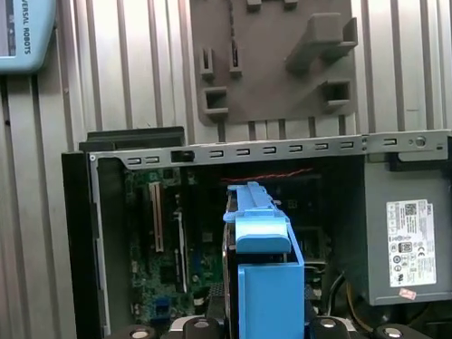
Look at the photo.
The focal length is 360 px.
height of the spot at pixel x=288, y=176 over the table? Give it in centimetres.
2.3cm
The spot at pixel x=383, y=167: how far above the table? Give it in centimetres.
16.0cm
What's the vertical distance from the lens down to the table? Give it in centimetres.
47.5cm
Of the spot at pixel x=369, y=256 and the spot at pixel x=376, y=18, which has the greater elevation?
the spot at pixel x=369, y=256
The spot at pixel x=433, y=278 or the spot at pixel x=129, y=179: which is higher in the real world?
the spot at pixel x=433, y=278
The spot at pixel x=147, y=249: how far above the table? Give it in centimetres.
2.1cm
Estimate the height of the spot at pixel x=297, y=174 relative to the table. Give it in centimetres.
3.5cm
